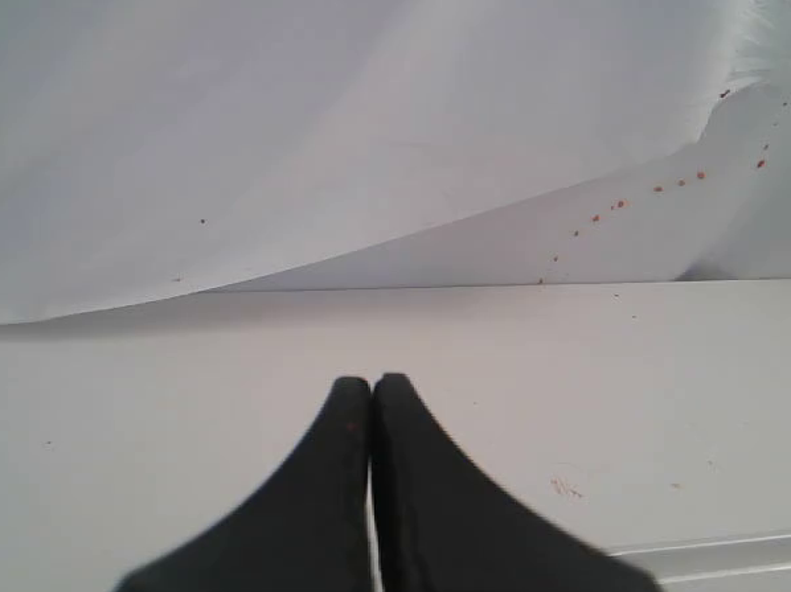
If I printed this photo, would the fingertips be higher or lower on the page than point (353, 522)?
higher
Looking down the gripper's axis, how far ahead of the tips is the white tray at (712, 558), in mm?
about 196 millimeters
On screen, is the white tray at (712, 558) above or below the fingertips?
below
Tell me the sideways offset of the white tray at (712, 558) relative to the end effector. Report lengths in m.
right 0.198 meters
